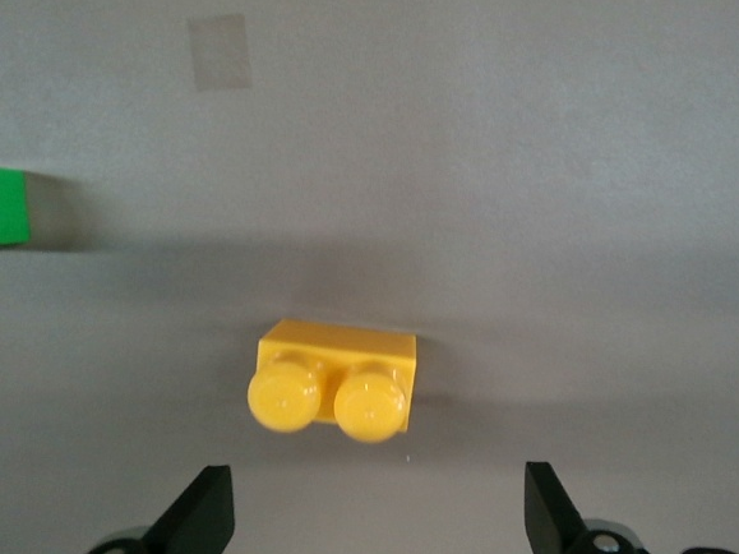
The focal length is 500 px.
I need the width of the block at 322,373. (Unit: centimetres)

5.9

